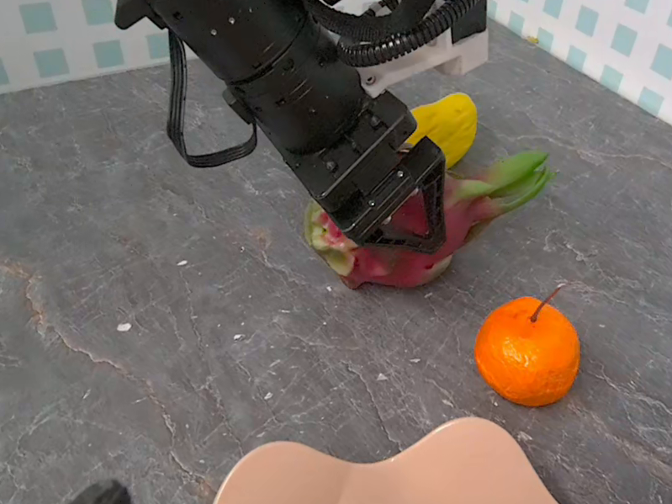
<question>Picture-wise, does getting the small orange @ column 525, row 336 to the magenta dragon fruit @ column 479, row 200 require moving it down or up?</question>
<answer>up</answer>
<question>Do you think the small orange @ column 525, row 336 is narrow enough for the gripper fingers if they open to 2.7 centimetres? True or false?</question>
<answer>false</answer>
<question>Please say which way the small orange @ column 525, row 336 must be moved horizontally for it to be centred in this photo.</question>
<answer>left</answer>
